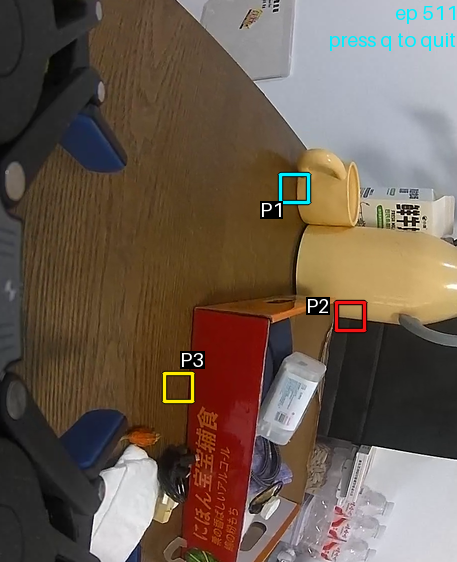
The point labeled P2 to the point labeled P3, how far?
321mm

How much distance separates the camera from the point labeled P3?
309mm

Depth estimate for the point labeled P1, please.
514mm

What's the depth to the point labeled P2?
536mm

